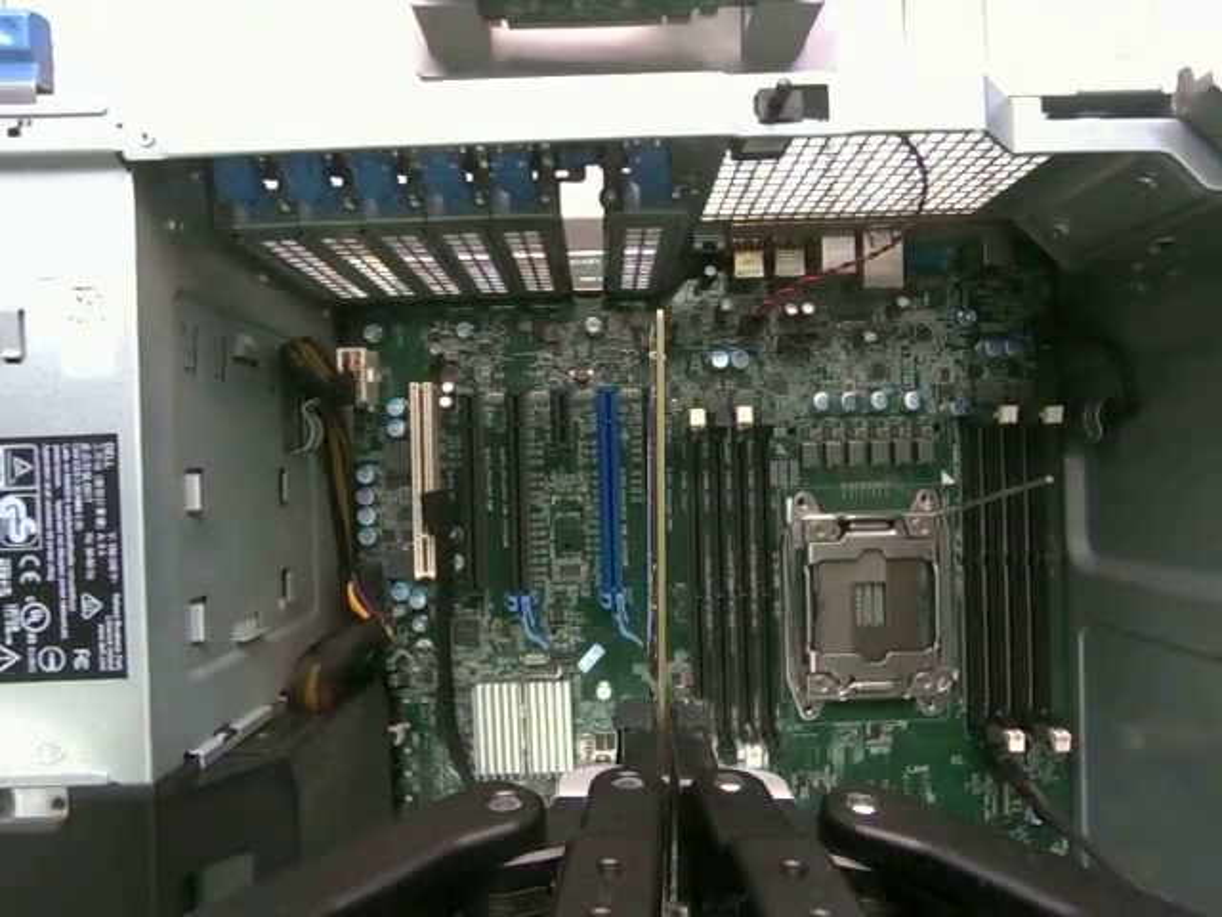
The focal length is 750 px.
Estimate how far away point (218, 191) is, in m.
0.232
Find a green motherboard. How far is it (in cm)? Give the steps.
Location: (842, 411)
Endpoints: (366, 561), (1059, 539)
Apparent span = sqrt((1059 - 366)^2 + (561 - 539)^2) = 693 px
True span ≈ 32.1 cm
Depth = focal length * true span / apparent span = 750 * 32.1 / 693 = 34.7 cm
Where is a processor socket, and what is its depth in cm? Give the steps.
Location: (867, 574)
Endpoints: (865, 512), (871, 698)
Apparent span = sqrt((871 - 865)^2 + (698 - 512)^2) = 186 px
True span ≈ 8.4 cm
Depth = focal length * true span / apparent span = 750 * 8.4 / 186 = 33.9 cm
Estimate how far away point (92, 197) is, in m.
0.198
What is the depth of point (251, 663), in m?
0.257
